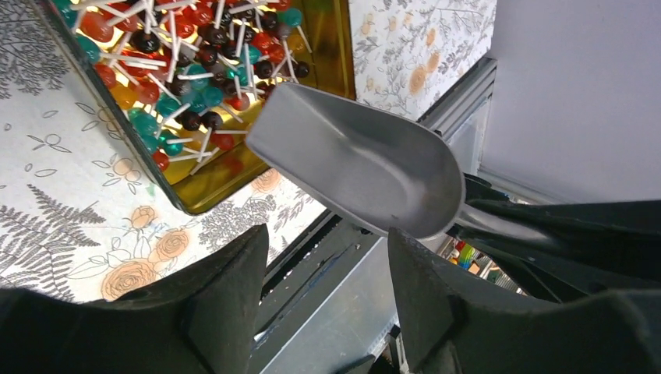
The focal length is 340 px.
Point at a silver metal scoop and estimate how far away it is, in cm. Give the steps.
Location: (363, 159)
Endpoints: (263, 109), (458, 211)
Size in pixels = sqrt((458 - 263)^2 + (211 - 109)^2) = 220 px
Real size: about 13.8 cm
Distance = focal length * real size / size in pixels = 340 * 13.8 / 220 = 21.3 cm
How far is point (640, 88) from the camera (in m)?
0.516
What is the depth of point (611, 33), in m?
0.496
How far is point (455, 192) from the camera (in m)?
0.216
